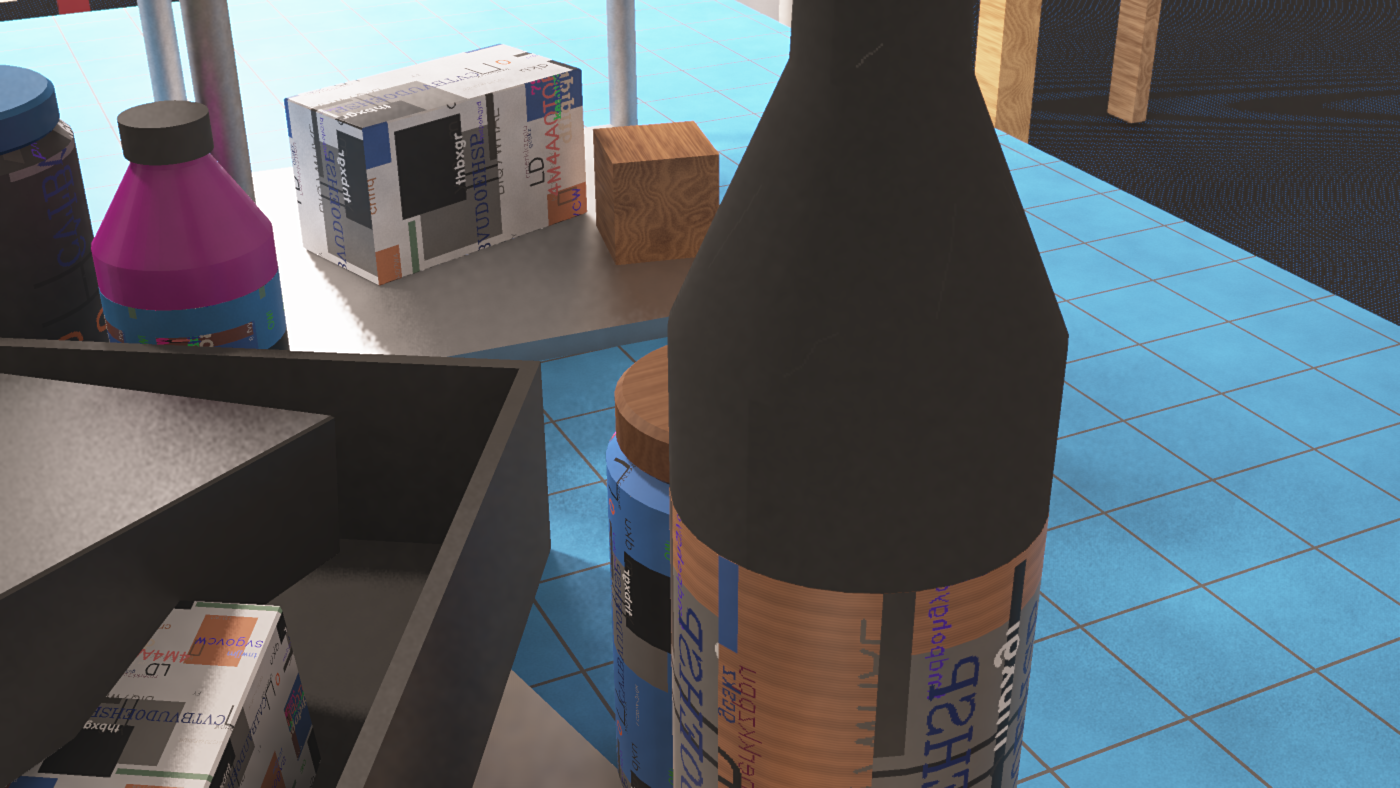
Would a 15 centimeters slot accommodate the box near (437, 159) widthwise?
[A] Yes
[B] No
A

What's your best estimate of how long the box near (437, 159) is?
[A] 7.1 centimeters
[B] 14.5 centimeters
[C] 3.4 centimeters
B

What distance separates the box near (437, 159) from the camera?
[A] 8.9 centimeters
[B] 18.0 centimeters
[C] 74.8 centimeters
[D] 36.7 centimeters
C

